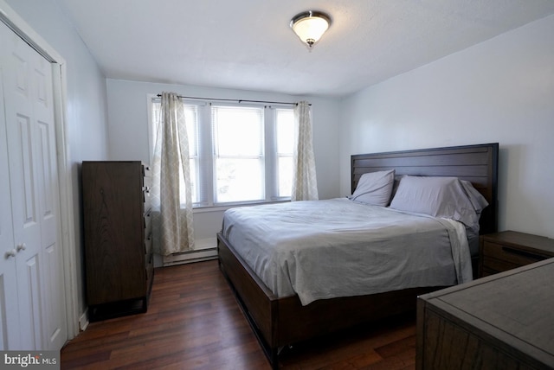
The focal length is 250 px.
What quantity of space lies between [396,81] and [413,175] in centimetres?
136

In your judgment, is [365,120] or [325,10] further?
[365,120]

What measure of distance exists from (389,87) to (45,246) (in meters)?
4.07

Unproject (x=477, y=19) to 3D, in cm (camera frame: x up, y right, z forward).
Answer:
(139, 168, 210)

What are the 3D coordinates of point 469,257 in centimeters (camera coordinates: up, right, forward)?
(-62, 165, 216)

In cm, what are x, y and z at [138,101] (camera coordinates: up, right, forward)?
(115, -190, 347)

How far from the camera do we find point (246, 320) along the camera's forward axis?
2.20 meters

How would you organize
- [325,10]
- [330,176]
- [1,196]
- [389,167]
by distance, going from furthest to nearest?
[330,176] → [389,167] → [325,10] → [1,196]

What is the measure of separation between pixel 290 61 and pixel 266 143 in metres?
1.48

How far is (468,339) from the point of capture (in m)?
0.62

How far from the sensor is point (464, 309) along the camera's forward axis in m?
0.68

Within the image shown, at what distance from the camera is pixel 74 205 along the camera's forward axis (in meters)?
2.07

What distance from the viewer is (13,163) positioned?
1359 mm

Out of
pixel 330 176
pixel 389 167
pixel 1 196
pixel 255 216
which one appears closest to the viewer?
pixel 1 196

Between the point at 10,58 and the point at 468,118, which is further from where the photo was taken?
the point at 468,118

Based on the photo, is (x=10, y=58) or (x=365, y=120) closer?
(x=10, y=58)

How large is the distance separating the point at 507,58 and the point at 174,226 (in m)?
4.10

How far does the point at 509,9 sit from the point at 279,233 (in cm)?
252

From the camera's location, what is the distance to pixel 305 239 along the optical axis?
69.4 inches

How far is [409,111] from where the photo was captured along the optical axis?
3.28 m

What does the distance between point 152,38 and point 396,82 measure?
301 cm

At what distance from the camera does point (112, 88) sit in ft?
11.0

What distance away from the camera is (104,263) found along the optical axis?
2.23 meters
